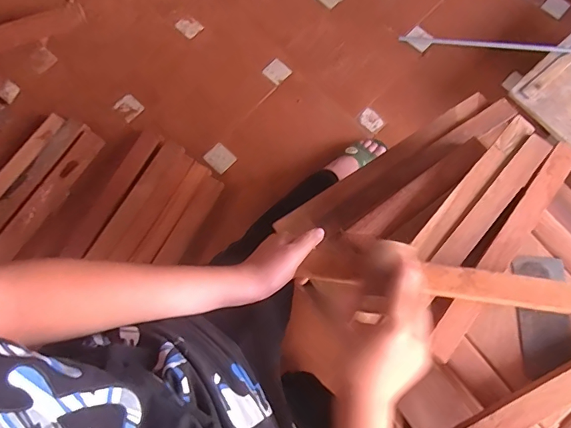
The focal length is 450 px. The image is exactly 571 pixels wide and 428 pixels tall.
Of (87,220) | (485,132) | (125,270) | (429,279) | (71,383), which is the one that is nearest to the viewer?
(71,383)

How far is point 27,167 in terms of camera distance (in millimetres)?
1206

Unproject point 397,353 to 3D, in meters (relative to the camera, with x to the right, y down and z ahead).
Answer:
(0.106, 0.132, 0.423)

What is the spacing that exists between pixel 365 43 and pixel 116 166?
2.653 feet

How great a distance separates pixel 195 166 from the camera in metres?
1.196

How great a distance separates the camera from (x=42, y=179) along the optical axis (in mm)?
1215

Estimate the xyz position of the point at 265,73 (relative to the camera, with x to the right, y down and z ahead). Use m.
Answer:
(-0.059, -0.414, 1.331)

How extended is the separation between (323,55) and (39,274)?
1.130 m

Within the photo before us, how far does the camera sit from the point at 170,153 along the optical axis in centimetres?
120.7

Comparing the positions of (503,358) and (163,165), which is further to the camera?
(163,165)

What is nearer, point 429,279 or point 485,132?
point 429,279

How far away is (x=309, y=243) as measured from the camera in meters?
0.526

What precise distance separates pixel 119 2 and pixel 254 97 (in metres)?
0.533

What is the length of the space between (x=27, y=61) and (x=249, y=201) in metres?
0.822

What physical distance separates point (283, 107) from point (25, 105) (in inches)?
28.68

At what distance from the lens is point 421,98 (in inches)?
51.29

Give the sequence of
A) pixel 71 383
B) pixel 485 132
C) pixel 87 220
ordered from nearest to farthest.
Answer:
pixel 71 383, pixel 485 132, pixel 87 220

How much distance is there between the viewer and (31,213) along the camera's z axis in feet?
3.925

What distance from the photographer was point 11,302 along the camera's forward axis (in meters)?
0.375

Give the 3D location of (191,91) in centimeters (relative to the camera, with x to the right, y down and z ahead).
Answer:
(-27.1, -35.3, 130.9)

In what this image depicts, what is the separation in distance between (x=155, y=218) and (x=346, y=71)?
27.28 inches

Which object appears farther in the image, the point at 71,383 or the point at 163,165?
the point at 163,165

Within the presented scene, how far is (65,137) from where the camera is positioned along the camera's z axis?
4.044ft
